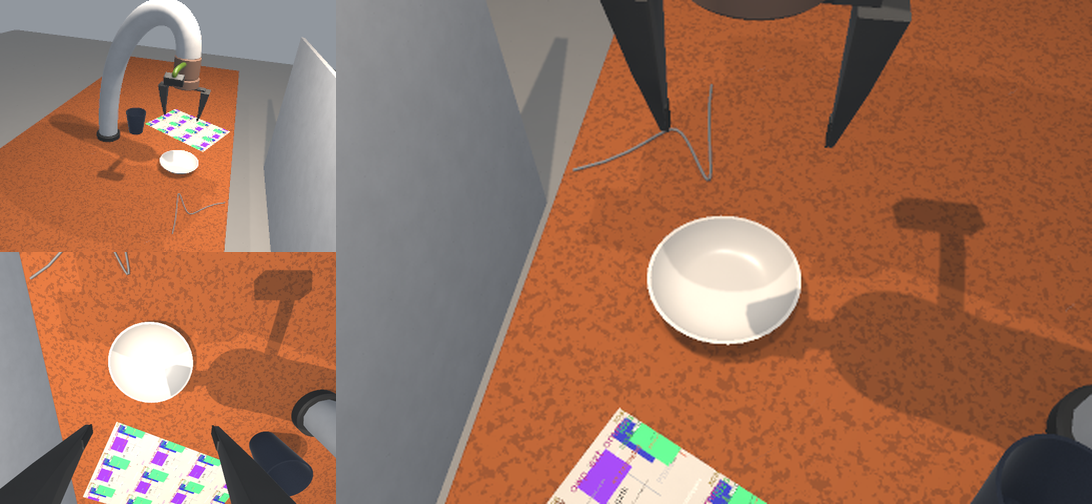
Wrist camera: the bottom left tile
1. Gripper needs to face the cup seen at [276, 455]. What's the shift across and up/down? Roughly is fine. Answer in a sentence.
To center the cup seen at [276, 455] on the tool axis, the gripper moves 19cm right and 14cm down.
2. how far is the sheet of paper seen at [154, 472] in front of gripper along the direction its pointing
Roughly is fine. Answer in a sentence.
The forward offset of the sheet of paper seen at [154, 472] from the gripper's fingertips along the gripper's axis is 19cm.
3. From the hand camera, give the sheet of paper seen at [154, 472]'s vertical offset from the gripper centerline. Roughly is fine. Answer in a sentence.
In tool coordinates, the vertical delta from the gripper's pointing axis to the sheet of paper seen at [154, 472] is 24cm down.
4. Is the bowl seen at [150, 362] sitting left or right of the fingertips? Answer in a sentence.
In the photo, the bowl seen at [150, 362] is found to the left of the gripper.
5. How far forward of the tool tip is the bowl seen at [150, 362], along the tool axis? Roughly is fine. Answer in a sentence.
In the pointing direction, the distance still to close between the jaws and the bowl seen at [150, 362] is 18cm.
